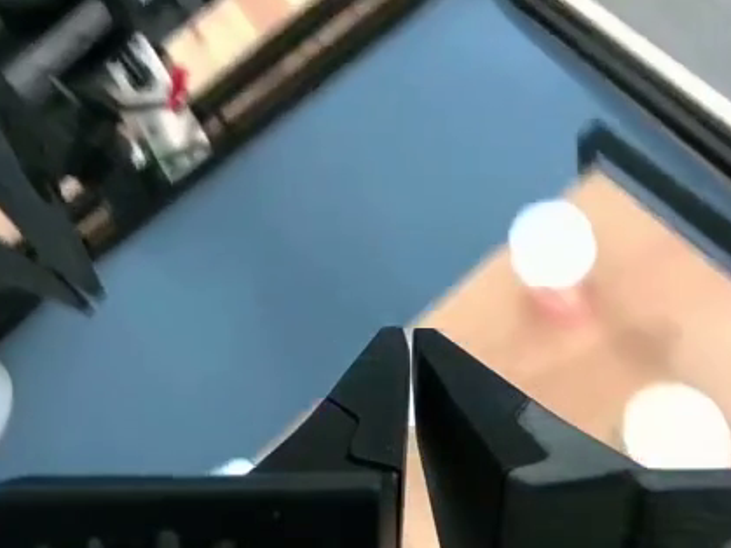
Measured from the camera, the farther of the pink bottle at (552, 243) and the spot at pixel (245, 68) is the spot at pixel (245, 68).
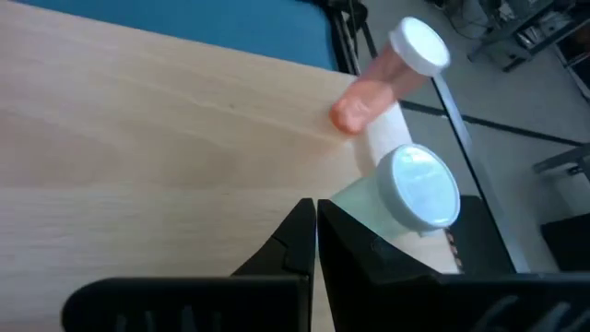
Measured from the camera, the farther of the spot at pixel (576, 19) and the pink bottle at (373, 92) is the spot at pixel (576, 19).
